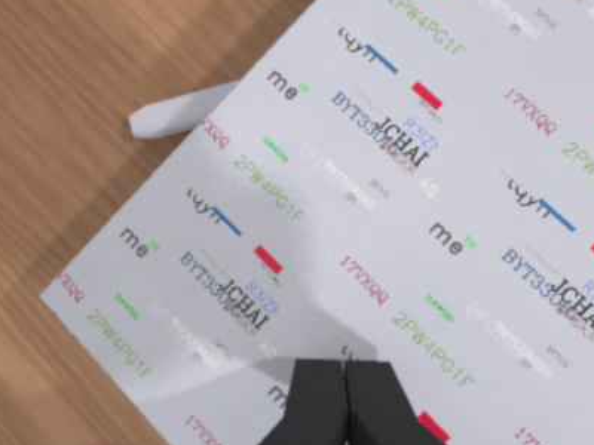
Which one's further back, the plug at column 177, row 113 or the box at column 425, row 226?
=> plug
depth from camera for point column 238, row 370
[metres] Number only.
=> 0.148
what depth is point column 458, row 405 at
[metres] Number only.
=> 0.138
Need depth of point column 573, row 12 from the camera. [metres] Number only.
=> 0.140
Report the depth value at point column 576, row 171. [metres] Number only.
=> 0.137
Q: distance between the box at column 425, row 226 and the plug at column 177, row 113 (metres)? Number only.
=> 0.093
For this image, determine the depth of point column 397, row 51. [metres] Number only.
=> 0.146
Find the depth of point column 238, row 374. [metres] Number only.
=> 0.148
